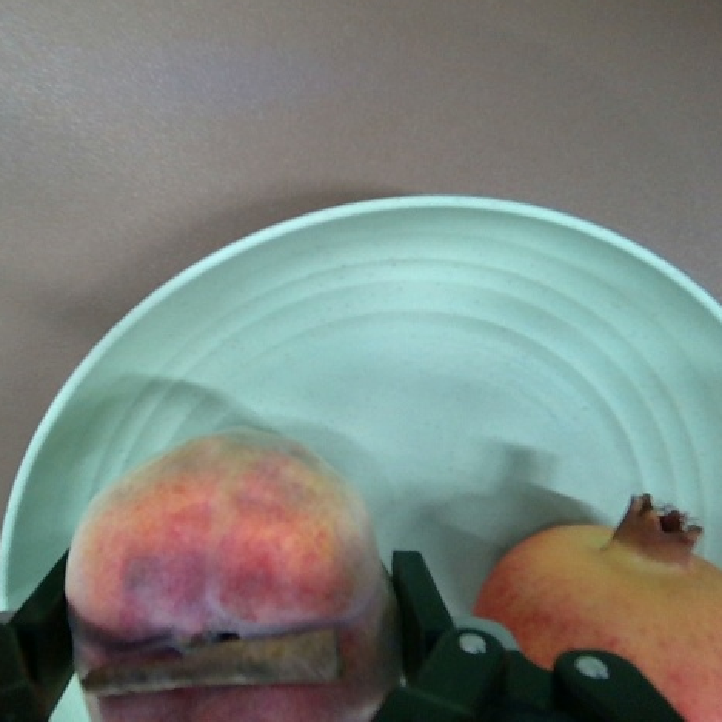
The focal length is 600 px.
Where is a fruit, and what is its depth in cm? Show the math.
Pixel: (234, 536)
Opposite edges: (66, 575), (387, 575)
Size in pixels = 387 - 66 = 321 px
True size ≈ 6.7 cm
Depth = focal length * true size / size in pixels = 600 * 6.7 / 321 = 12.5 cm
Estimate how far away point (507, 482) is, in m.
0.18
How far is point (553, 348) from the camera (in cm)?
17.0
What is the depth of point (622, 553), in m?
0.15
